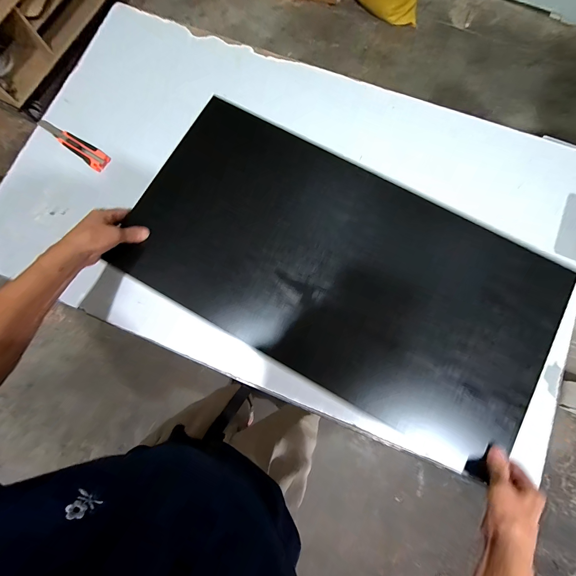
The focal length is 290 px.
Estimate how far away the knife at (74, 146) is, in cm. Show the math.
Opposite edges: (41, 119), (103, 169)
True size parallel to the image plane ~ 17.4 cm
Apparent size = sqrt((103 - 41)**2 + (169 - 119)**2) = 80 px
Depth = focal length * true size / apparent size = 290 * 17.4 / 80 = 63.1 cm
